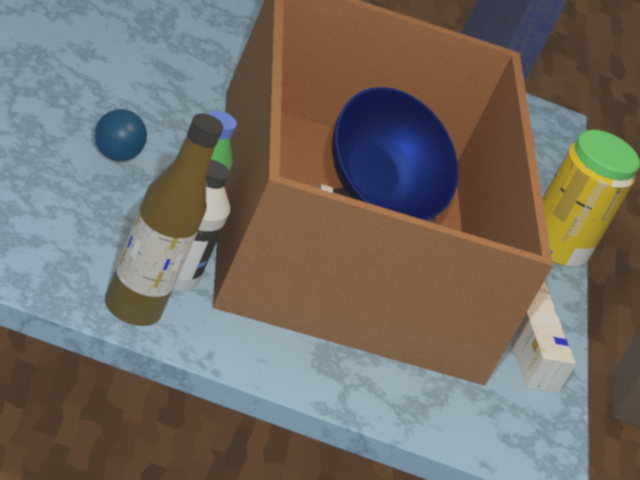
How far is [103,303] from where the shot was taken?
1.93 meters

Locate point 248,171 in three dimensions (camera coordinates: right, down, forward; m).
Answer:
(-0.073, -0.070, 2.012)

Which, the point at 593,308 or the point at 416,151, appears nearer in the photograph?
the point at 416,151

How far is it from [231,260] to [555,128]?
2.307 feet

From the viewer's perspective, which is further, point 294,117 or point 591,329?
point 591,329

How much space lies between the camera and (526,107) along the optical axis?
7.155 ft

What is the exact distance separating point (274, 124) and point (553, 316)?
385 mm

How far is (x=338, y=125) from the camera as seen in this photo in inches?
82.06

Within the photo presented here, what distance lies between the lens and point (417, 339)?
2.01 m

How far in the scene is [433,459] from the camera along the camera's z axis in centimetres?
193.3

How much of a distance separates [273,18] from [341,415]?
0.47 metres

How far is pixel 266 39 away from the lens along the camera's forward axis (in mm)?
2138

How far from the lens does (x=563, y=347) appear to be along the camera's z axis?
2.08 metres

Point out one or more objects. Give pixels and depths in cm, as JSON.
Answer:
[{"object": "ball", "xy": [120, 135], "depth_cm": 208.1}, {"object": "bowl", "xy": [394, 153], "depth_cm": 217.5}]

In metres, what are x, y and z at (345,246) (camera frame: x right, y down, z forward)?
(0.025, 0.006, 1.939)

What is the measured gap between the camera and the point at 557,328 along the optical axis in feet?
6.88

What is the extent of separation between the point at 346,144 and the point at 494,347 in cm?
29.0
